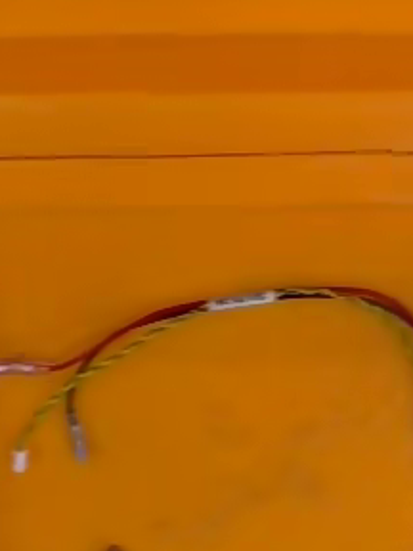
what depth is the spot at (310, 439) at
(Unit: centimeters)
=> ~30.1 centimeters
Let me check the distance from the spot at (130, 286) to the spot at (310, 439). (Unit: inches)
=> ~3.8 inches
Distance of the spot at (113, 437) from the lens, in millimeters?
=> ~297 millimeters
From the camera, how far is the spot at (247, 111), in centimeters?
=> ~18.3 centimeters
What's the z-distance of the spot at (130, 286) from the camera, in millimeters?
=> ~270 millimeters
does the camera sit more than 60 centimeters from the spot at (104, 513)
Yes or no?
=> No
